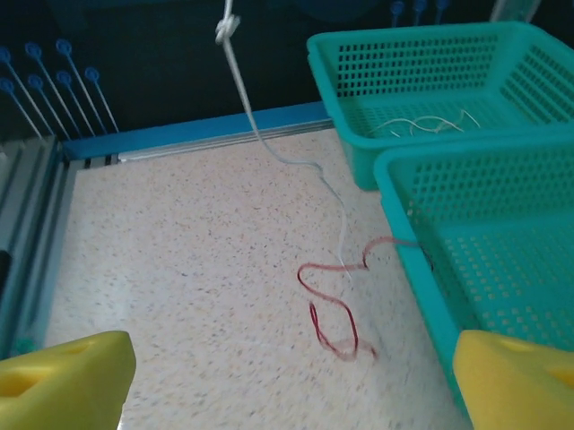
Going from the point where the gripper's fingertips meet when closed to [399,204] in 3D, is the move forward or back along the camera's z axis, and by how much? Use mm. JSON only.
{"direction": "forward", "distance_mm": 205}

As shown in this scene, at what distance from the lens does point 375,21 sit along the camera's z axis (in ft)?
1.720

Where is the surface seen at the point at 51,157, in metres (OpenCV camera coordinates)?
(-0.344, -0.089, 0.505)

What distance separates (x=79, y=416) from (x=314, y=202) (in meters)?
0.381

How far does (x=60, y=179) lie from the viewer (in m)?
0.493

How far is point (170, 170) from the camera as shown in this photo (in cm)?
48.0

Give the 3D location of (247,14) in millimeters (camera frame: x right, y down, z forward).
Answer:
(-56, -278, 475)

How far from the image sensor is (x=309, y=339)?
1.083 feet

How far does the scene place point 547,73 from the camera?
0.495m

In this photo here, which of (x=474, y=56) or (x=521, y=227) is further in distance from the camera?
(x=474, y=56)

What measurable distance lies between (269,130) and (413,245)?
0.345m

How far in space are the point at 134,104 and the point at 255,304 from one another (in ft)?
1.215

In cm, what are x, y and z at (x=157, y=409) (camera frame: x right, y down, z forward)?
(-11.0, 16.2, 29.3)

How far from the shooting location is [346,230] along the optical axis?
41.3cm

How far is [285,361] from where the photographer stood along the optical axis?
0.318 meters

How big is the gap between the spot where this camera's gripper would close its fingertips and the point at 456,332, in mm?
176

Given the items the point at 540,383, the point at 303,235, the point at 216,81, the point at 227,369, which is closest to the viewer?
the point at 540,383

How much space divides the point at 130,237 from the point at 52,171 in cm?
19.7

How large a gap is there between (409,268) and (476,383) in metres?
0.182

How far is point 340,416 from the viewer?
290 millimetres

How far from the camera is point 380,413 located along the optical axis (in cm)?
29.0

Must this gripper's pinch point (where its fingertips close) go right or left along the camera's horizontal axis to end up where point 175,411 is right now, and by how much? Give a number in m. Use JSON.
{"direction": "left", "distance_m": 0.096}

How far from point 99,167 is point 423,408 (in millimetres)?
482

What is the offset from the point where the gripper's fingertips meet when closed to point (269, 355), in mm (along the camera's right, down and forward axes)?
(-19, 91, 229)

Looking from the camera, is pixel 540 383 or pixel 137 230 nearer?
pixel 540 383

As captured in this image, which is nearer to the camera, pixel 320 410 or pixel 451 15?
pixel 320 410

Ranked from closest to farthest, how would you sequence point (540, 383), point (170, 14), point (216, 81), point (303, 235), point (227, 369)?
1. point (540, 383)
2. point (227, 369)
3. point (303, 235)
4. point (170, 14)
5. point (216, 81)
